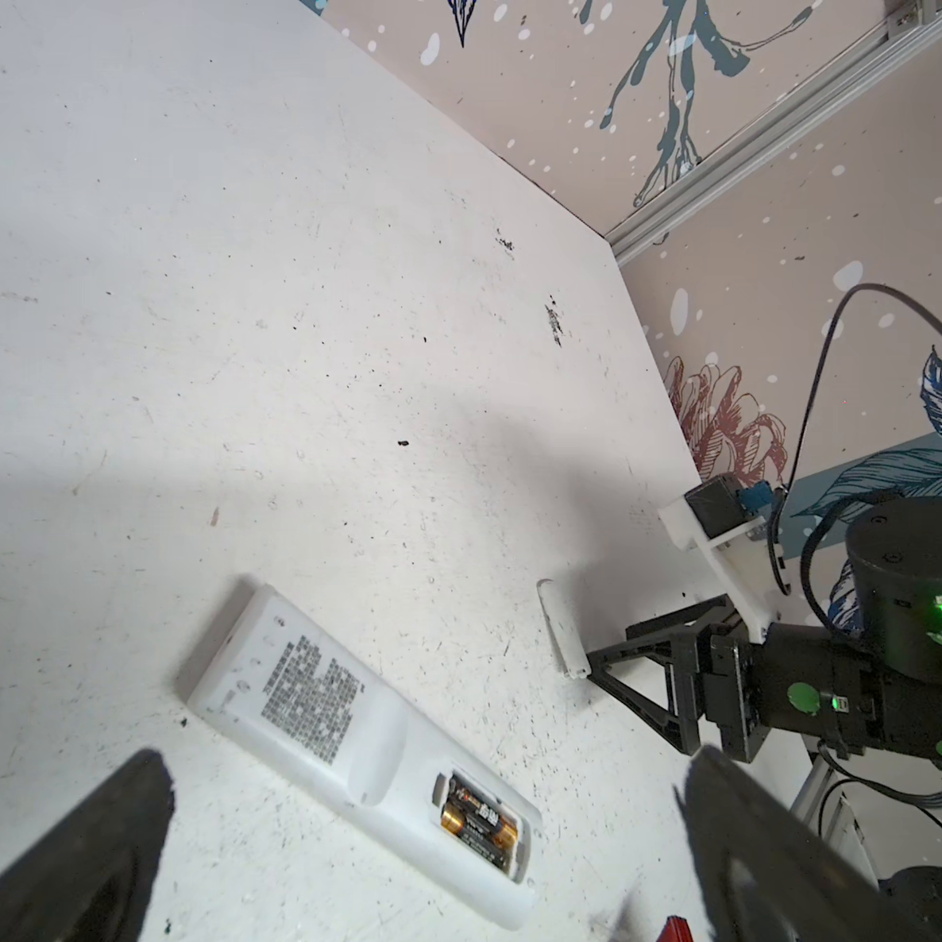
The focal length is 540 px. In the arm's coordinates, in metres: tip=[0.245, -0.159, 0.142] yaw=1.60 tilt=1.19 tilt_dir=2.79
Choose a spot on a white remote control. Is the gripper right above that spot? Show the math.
White remote control: pixel (326, 724)
Going straight down, the gripper lands at: (147, 808)
Gap right in the picture ≈ 0.053 m
Gap up in the picture ≈ 0.026 m
Picture right, in the arm's axes = (cos(yaw), sin(yaw)) = (cos(1.60), sin(1.60)) = (-0.029, 1.000)
Picture up, in the arm's axes = (-sin(yaw), cos(yaw)) = (-1.000, -0.029)
Move = gap right · picture right + gap up · picture up = 0.053 · (-0.029, 1.000) + 0.026 · (-1.000, -0.029) = (-0.028, 0.052) m
Target = tip + move = (0.245, -0.159) + (-0.028, 0.052) = (0.217, -0.107) m
Distance to move = √((-0.028)² + 0.052²) = 0.059 m
Lined up (within 0.02 m)? 0.059 ≥ 0.02, so no
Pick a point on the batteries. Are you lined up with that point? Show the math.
Batteries: pixel (476, 820)
Going straight down, the gripper lands at: (147, 808)
Gap right in the picture ≈ 0.135 m
Gap up in the picture ≈ -0.003 m
Picture right, in the arm's axes = (cos(yaw), sin(yaw)) = (cos(1.60), sin(1.60)) = (-0.029, 1.000)
Picture up, in the arm's axes = (-sin(yaw), cos(yaw)) = (-1.000, -0.029)
Move = gap right · picture right + gap up · picture up = 0.135 · (-0.029, 1.000) + (-0.003) · (-1.000, -0.029) = (-0.001, 0.135) m
Target = tip + move = (0.245, -0.159) + (-0.001, 0.135) = (0.244, -0.024) m
Distance to move = √((-0.001)² + 0.135²) = 0.135 m
Lined up (within 0.02 m)? 0.135 ≥ 0.02, so no
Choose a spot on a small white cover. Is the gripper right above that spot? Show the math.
Small white cover: pixel (560, 629)
Going straight down, the gripper lands at: (147, 808)
Gap right in the picture ≈ 0.246 m
Gap up in the picture ≈ 0.103 m
Picture right, in the arm's axes = (cos(yaw), sin(yaw)) = (cos(1.60), sin(1.60)) = (-0.029, 1.000)
Picture up, in the arm's axes = (-sin(yaw), cos(yaw)) = (-1.000, -0.029)
Move = gap right · picture right + gap up · picture up = 0.246 · (-0.029, 1.000) + 0.103 · (-1.000, -0.029) = (-0.110, 0.243) m
Target = tip + move = (0.245, -0.159) + (-0.110, 0.243) = (0.135, 0.084) m
Distance to move = √((-0.110)² + 0.243²) = 0.267 m
Lined up (within 0.02 m)? 0.267 ≥ 0.02, so no
